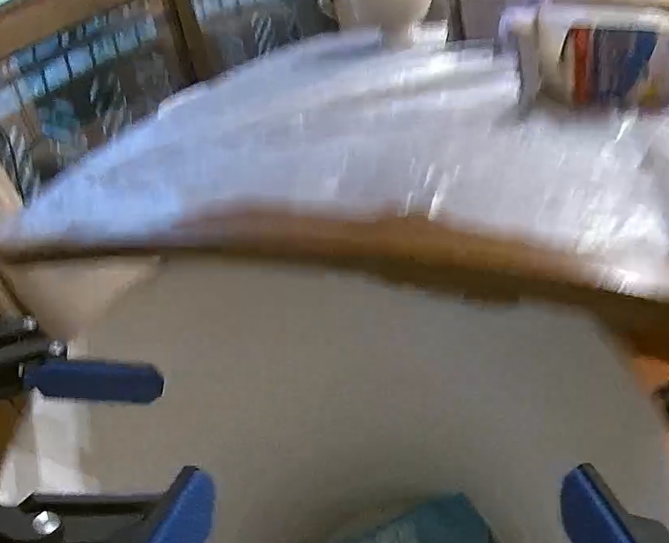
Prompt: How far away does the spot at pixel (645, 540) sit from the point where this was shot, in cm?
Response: approximately 6.8 centimetres

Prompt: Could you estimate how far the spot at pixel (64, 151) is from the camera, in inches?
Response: approximately 45.4 inches

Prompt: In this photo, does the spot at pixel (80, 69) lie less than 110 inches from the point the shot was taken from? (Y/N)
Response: Y

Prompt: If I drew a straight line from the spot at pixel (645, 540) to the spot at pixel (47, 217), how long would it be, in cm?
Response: approximately 36.9 centimetres

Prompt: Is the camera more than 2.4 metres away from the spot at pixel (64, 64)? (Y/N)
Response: N

